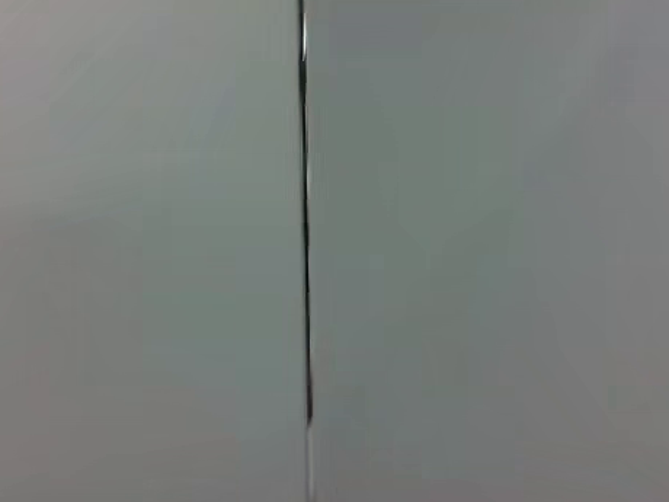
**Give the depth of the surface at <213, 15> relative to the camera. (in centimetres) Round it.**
88 centimetres.

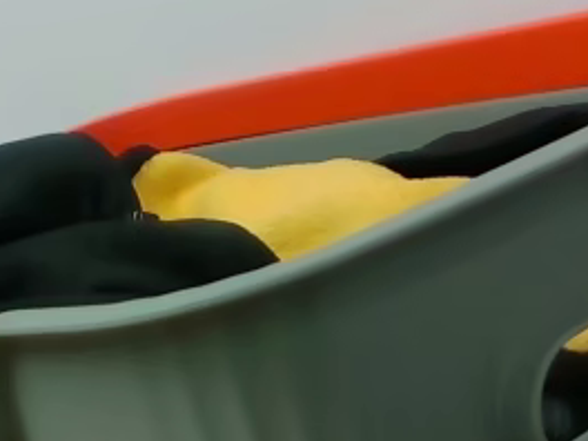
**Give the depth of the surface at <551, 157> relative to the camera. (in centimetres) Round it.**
27 centimetres.

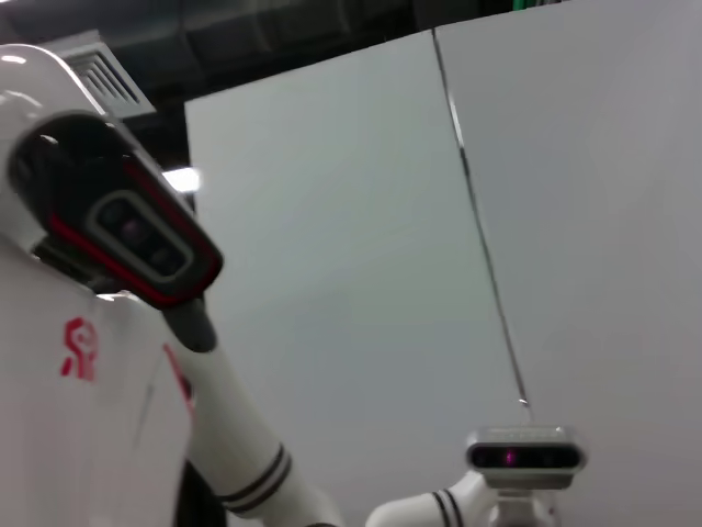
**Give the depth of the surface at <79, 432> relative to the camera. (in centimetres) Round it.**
29 centimetres.

